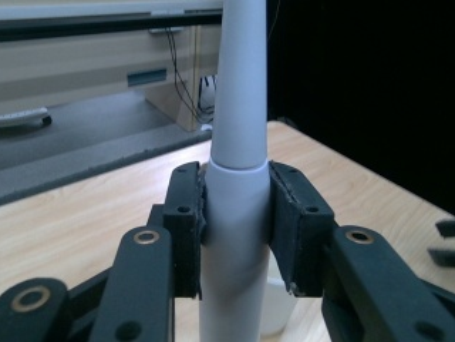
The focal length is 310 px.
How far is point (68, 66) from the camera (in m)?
1.289
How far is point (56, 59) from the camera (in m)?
1.247
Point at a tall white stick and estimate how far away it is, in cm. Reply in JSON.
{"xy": [233, 244], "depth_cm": 9.4}
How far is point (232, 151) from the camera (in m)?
0.088
